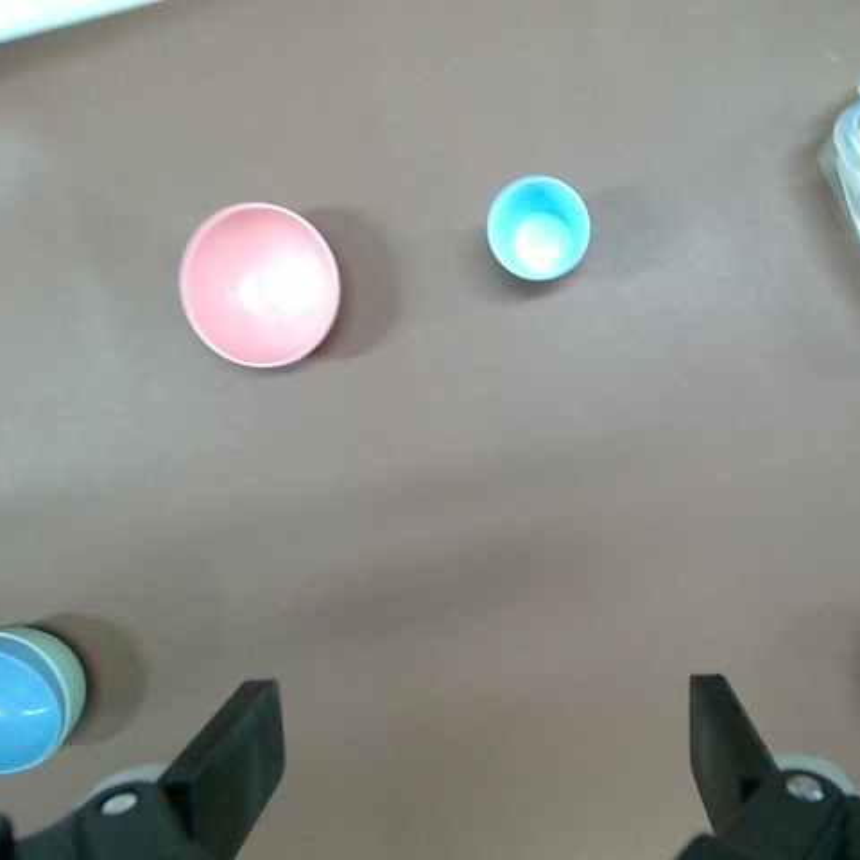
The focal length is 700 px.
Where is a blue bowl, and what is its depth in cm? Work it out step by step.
Location: (536, 219)
Endpoints: (539, 176), (539, 280)
Size in pixels = 280 - 176 = 104 px
True size ~ 8.1 cm
Distance = focal length * true size / size in pixels = 700 * 8.1 / 104 = 54.5 cm
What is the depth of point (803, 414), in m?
0.601
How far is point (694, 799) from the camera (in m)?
0.652
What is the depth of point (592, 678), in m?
0.645
